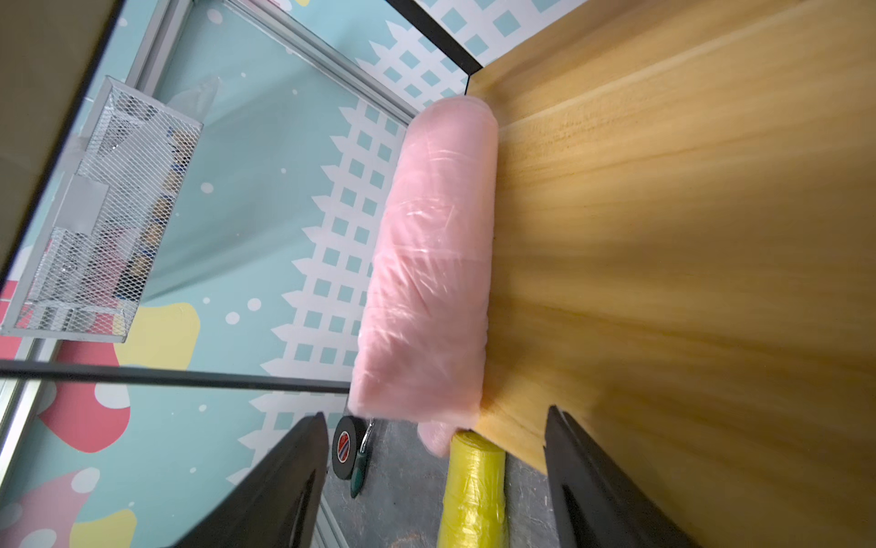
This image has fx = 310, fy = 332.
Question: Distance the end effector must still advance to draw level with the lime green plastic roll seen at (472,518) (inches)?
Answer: 3.5 inches

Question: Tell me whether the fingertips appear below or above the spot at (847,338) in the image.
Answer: Below

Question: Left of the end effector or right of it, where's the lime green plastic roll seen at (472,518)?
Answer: Right

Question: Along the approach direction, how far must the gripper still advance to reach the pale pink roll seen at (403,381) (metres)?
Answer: 0.026 metres

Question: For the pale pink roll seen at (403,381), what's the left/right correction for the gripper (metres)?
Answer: 0.012 metres left

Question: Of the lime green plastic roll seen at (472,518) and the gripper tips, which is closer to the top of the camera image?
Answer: The gripper tips

